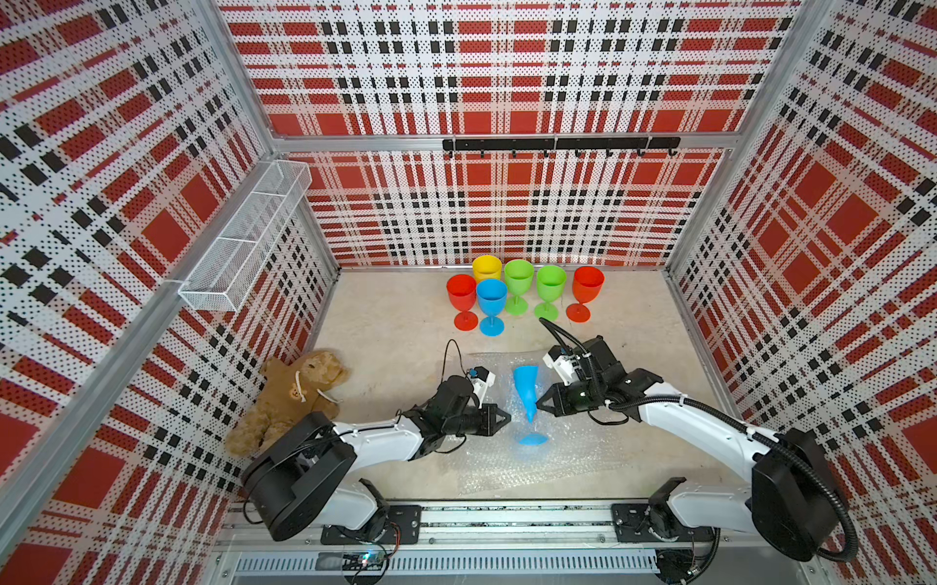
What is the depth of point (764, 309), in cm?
86.9
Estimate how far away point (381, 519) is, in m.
0.657
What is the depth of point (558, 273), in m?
1.027
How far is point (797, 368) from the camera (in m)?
0.779
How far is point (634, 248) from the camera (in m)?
1.229
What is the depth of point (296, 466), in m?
0.474
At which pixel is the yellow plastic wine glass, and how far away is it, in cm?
(491, 266), 106.0 cm
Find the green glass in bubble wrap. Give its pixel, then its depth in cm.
(519, 271), 102.5 cm
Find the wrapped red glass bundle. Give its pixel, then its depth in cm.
(461, 289), 96.3 cm
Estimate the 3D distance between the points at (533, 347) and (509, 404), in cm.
25.4
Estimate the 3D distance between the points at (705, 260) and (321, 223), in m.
1.204
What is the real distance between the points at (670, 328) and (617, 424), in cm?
52.5
